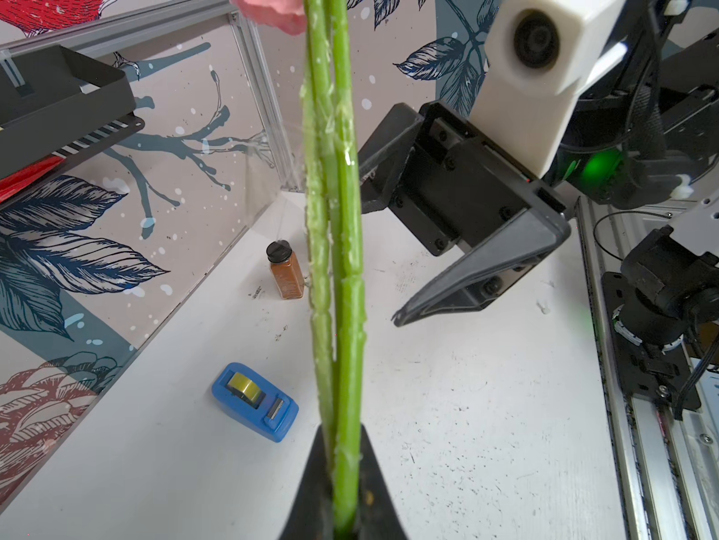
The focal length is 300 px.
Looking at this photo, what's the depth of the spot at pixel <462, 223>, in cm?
About 19.0 cm
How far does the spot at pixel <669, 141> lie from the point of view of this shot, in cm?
About 21.6 cm
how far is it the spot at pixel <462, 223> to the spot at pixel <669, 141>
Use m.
About 0.157 m
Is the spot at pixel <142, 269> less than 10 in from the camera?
No
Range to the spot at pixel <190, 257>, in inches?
About 25.7 in
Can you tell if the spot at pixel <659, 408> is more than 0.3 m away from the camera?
Yes
